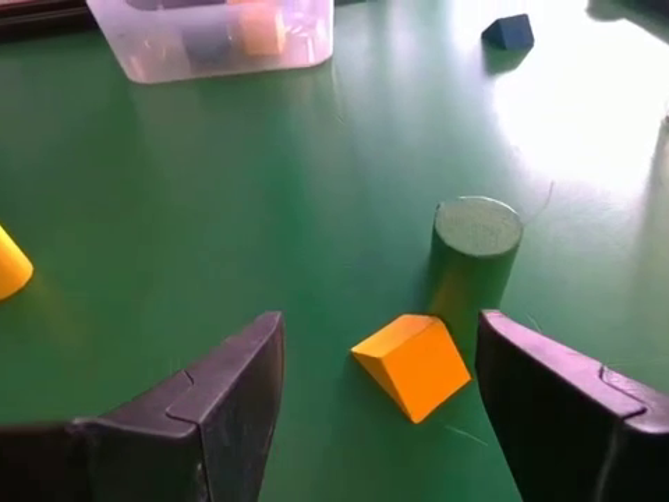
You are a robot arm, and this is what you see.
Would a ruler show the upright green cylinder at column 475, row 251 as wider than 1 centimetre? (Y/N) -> Y
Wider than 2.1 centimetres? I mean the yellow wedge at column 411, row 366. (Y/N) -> Y
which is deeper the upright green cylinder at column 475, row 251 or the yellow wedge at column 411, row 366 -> the yellow wedge
